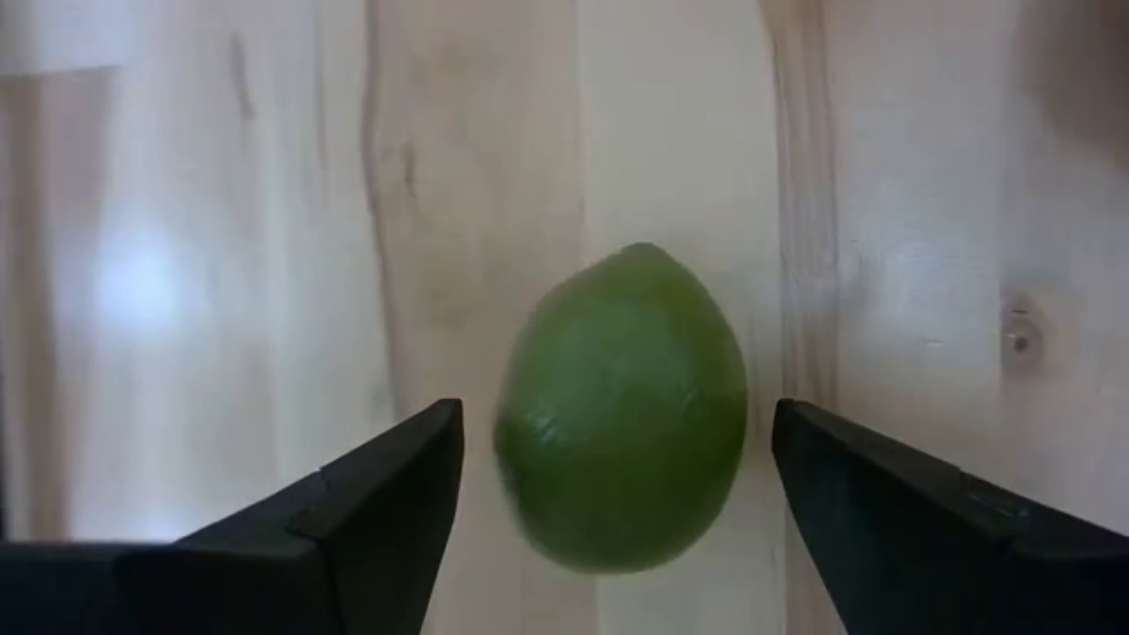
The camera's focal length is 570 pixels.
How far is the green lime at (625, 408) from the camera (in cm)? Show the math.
True span: about 4.5 cm
Edges: (500, 408), (747, 408)
Span in pixels = 747 - 500 = 247 px
Depth = focal length * true span / span in pixels = 570 * 4.5 / 247 = 10.4 cm
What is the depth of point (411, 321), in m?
0.144
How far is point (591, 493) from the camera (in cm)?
9.5
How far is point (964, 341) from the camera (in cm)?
11.9
